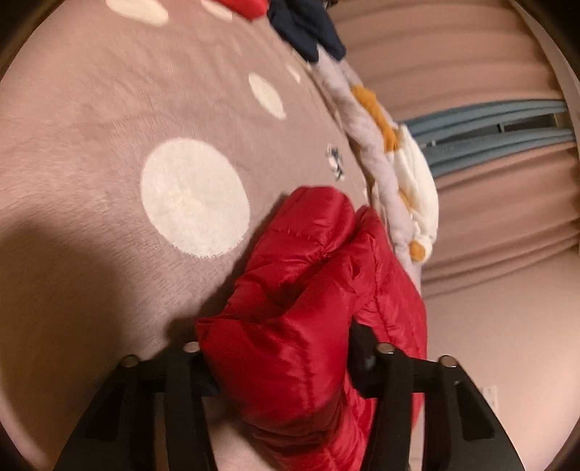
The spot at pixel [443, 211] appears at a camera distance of 46.4 in.
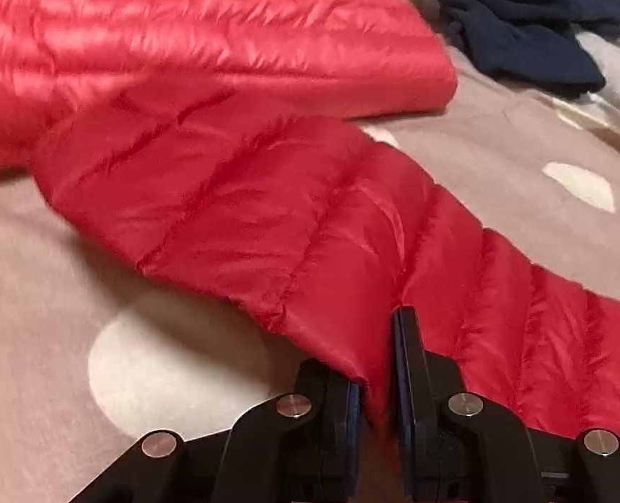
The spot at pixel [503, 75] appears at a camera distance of 15.6 in.
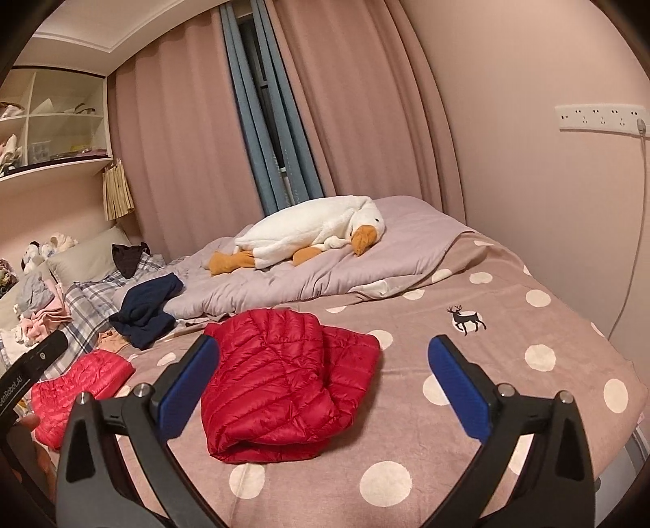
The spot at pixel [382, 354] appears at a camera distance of 18.2 in.
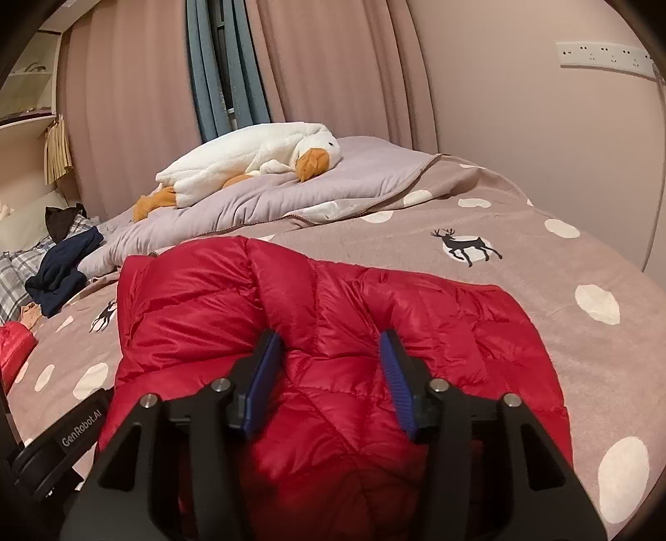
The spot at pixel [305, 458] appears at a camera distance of 2.9 in.
